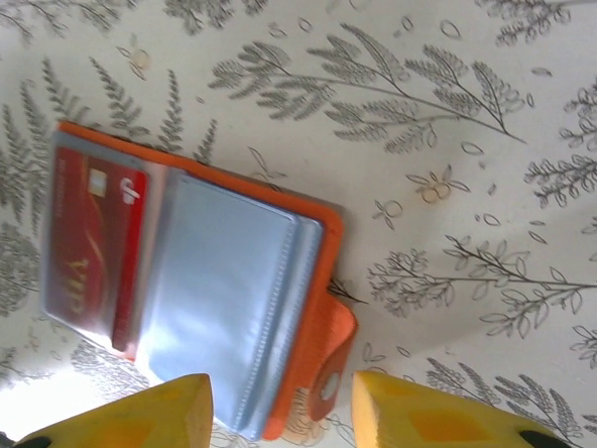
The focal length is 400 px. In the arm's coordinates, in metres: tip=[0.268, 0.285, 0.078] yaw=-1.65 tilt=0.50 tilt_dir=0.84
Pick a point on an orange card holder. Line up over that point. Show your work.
Orange card holder: at (327, 330)
Going straight down, the gripper lands at: (339, 321)
Gap right in the image ≈ -0.005 m
Gap up in the image ≈ -0.004 m
Image right, in the arm's axes = (cos(yaw), sin(yaw)) = (cos(-1.65), sin(-1.65)) = (-0.079, -0.997)
Image up, in the arm's axes = (-sin(yaw), cos(yaw)) = (0.997, -0.079)
Move = gap right · image right + gap up · image up = -0.005 · (-0.079, -0.997) + (-0.004) · (0.997, -0.079) = (-0.004, 0.005) m
Goal = tip + move = (0.268, 0.285) + (-0.004, 0.005) = (0.264, 0.290) m
Distance to move = √((-0.004)² + 0.005²) = 0.006 m
Lined up before moving (within 0.02 m)? 0.006 < 0.02, so yes
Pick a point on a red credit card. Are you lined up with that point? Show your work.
Red credit card: at (98, 194)
Going straight down, the gripper lands at: (339, 321)
Gap right in the image ≈ -0.106 m
Gap up in the image ≈ 0.046 m
Image right, in the arm's axes = (cos(yaw), sin(yaw)) = (cos(-1.65), sin(-1.65)) = (-0.079, -0.997)
Image up, in the arm's axes = (-sin(yaw), cos(yaw)) = (0.997, -0.079)
Move = gap right · image right + gap up · image up = -0.106 · (-0.079, -0.997) + 0.046 · (0.997, -0.079) = (0.054, 0.102) m
Goal = tip + move = (0.268, 0.285) + (0.054, 0.102) = (0.322, 0.387) m
Distance to move = √(0.054² + 0.102²) = 0.115 m
Lined up (within 0.02 m)? 0.115 ≥ 0.02, so no
